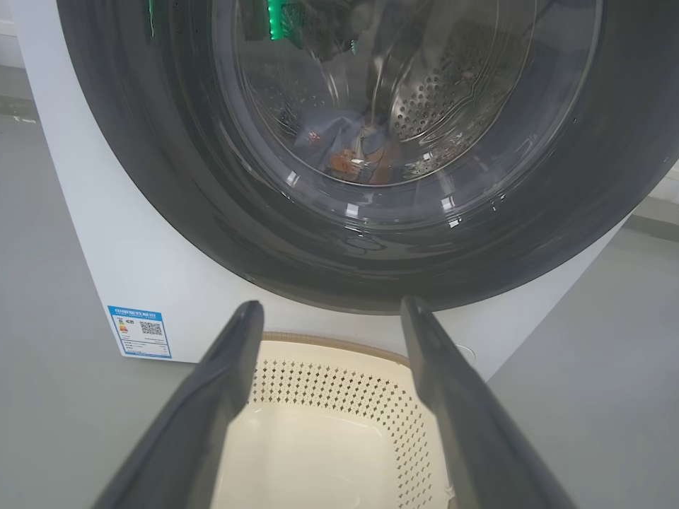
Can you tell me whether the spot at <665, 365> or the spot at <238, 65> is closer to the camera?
The spot at <238, 65>.
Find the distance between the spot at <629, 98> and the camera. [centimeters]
25.2 centimetres.
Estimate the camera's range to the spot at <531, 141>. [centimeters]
31.3 centimetres.
